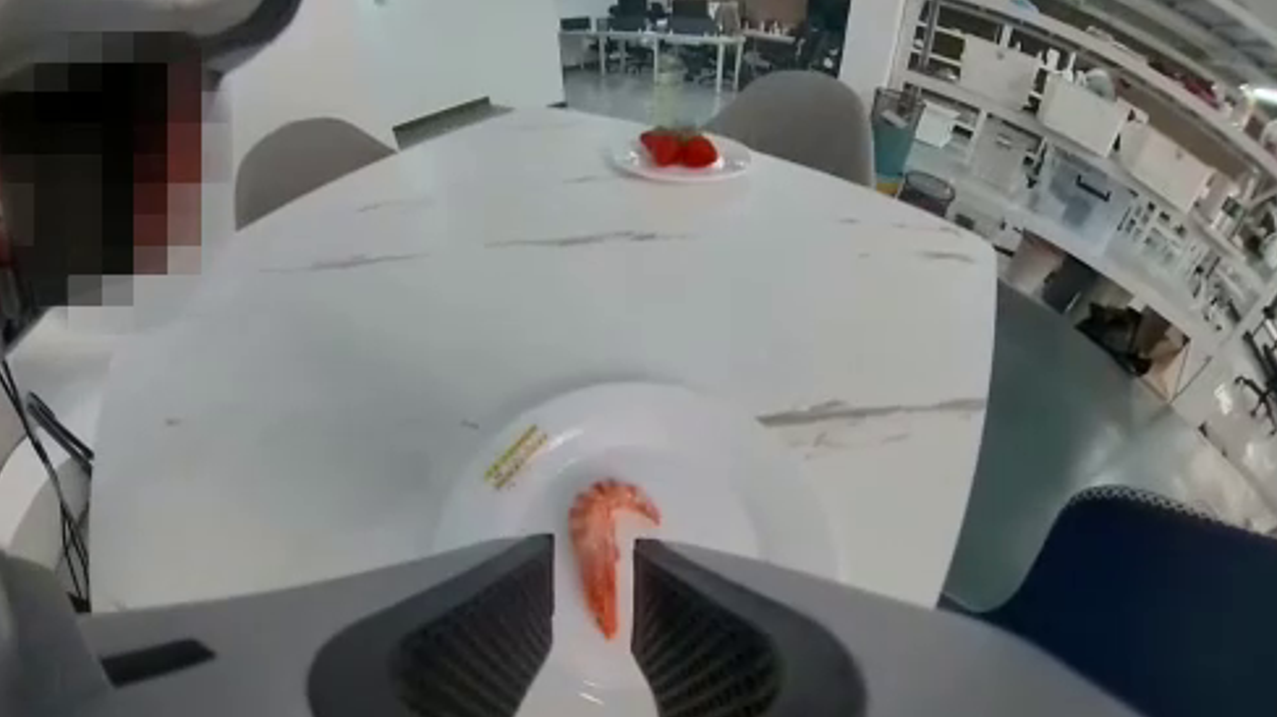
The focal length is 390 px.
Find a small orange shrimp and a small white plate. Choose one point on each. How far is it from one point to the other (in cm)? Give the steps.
Small orange shrimp: pixel (600, 542), depth ≈ 14.6 cm
Small white plate: pixel (741, 474), depth ≈ 15.7 cm
Gap in the image plane ≈ 6.4 cm
Depth gap = 15.7 - 14.6 = 1.1 cm
Straight-line distance = √(gap in the image plane² + depth gap²) = √(6.4² + 1.1²) = 6.5 cm
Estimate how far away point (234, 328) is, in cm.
25.8
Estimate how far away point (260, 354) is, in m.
0.232
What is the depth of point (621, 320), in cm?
23.0
